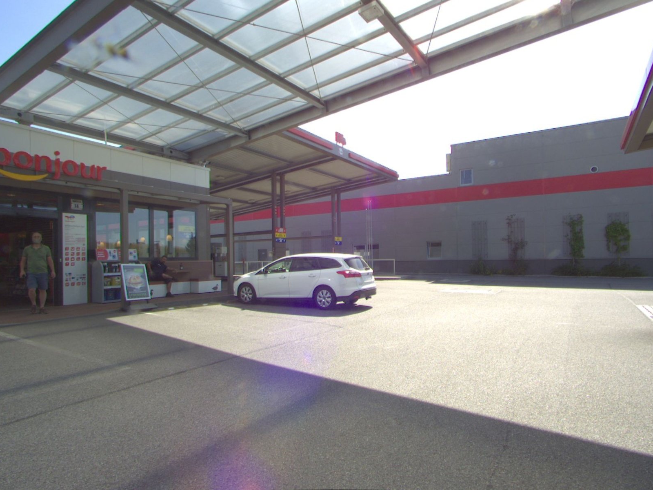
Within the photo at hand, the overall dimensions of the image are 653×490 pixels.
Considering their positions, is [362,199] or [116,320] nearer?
[116,320]

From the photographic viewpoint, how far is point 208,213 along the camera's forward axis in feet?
48.7

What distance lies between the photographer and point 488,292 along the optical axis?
605 inches

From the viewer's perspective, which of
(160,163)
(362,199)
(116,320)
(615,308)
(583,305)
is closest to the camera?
(116,320)

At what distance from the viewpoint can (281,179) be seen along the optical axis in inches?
966

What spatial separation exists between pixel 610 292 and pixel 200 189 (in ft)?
52.9

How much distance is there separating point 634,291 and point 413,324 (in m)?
13.0

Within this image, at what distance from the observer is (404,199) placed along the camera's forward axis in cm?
3111

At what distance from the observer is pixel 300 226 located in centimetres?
3642

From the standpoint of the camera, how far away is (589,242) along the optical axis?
80.2ft

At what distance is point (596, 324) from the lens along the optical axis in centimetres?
873

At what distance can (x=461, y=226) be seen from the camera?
28677 millimetres

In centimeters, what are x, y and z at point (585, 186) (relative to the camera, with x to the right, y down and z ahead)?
(1610, -347, 2463)

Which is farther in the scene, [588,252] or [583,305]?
[588,252]

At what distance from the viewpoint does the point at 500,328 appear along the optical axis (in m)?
8.22

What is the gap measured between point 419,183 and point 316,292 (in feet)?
70.9

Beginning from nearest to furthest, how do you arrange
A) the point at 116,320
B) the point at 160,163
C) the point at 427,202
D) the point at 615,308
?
the point at 116,320 → the point at 615,308 → the point at 160,163 → the point at 427,202

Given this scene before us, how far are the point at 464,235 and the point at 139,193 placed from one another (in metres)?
22.4

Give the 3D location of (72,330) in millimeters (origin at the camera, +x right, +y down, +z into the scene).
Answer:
(-4776, 1551, 7608)

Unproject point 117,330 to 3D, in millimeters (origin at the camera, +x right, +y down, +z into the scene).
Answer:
(-3944, 1563, 7638)

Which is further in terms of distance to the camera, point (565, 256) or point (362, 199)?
point (362, 199)

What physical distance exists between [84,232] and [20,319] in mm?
3147

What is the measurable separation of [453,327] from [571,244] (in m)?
21.0
